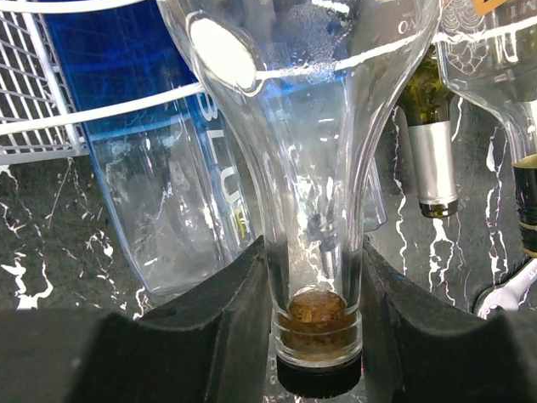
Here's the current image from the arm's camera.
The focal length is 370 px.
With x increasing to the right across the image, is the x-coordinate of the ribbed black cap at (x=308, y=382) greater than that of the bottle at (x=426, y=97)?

No

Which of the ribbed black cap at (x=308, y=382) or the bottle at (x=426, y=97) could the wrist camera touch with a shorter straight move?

The ribbed black cap

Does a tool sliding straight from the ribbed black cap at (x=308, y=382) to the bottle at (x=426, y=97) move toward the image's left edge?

No

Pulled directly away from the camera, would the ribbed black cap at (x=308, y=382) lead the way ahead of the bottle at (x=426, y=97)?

No

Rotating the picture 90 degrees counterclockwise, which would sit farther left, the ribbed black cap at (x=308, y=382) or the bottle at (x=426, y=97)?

The bottle

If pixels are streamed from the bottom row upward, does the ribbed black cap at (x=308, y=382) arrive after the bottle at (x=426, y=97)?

No

